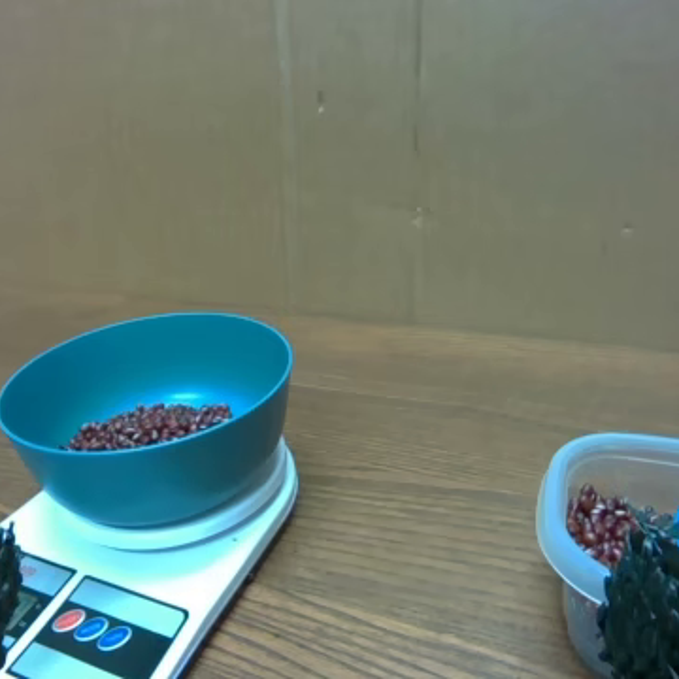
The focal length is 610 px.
The real-world width of the bowl at pixel (189, 359) is close to 0.135 m.
As the crow flies, the scale at pixel (131, 591) to the bowl at pixel (189, 359) is 0.168 m.
When the scale and the bowl at pixel (189, 359) are compared by distance to the camera, the closer is the scale.
